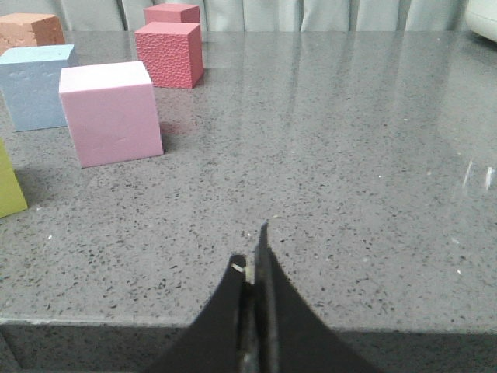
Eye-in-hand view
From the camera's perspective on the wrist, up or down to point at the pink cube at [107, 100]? up
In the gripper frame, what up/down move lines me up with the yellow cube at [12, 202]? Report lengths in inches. 1.1 inches down
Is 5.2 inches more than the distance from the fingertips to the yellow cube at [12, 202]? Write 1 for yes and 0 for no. 0
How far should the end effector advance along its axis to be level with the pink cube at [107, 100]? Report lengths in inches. 6.9 inches
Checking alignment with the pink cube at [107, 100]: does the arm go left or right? left
